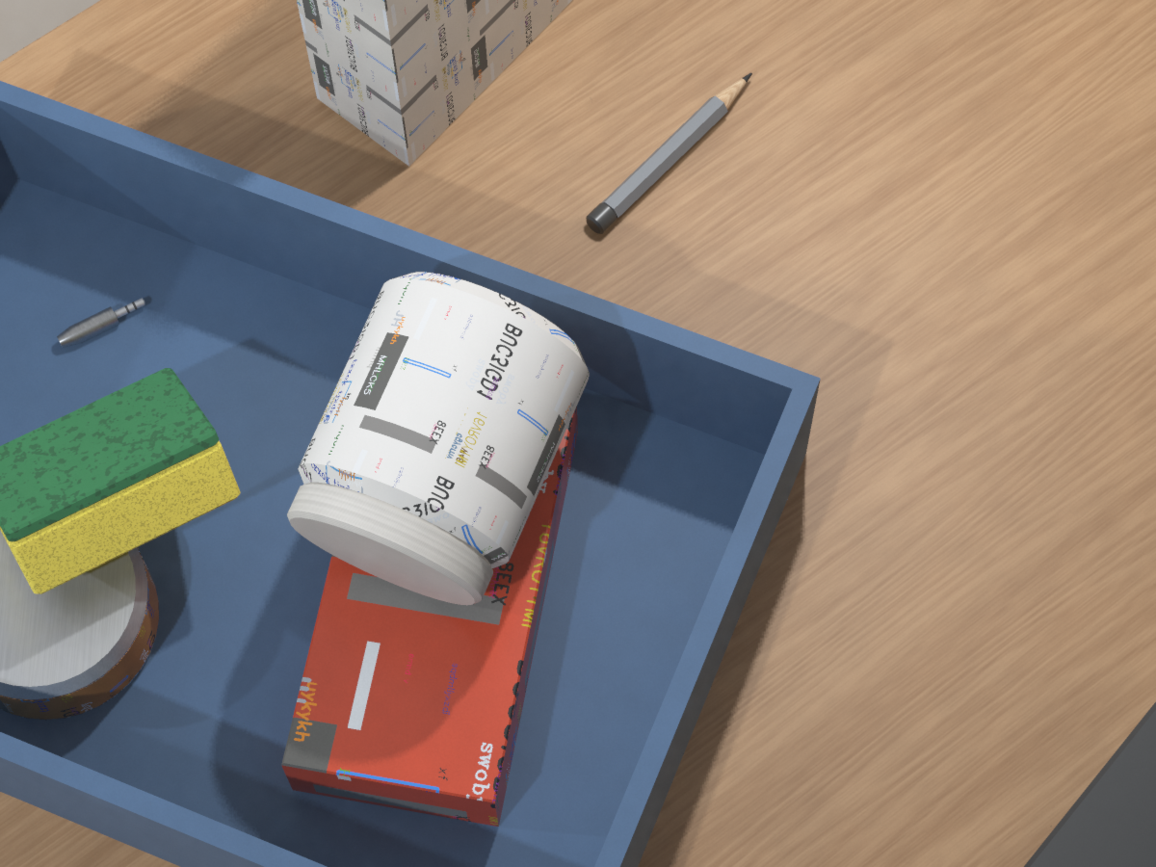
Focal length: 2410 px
1. Please identify which of the pencil at (663, 158) and the sponge at (109, 480) is nearest the camera.
sponge
2. What's the camera's distance to the plug at (95, 324)? Answer in meters.
1.036
3. Would the spot at pixel (995, 628) be more than 0.41 meters from the camera in this shot?
yes
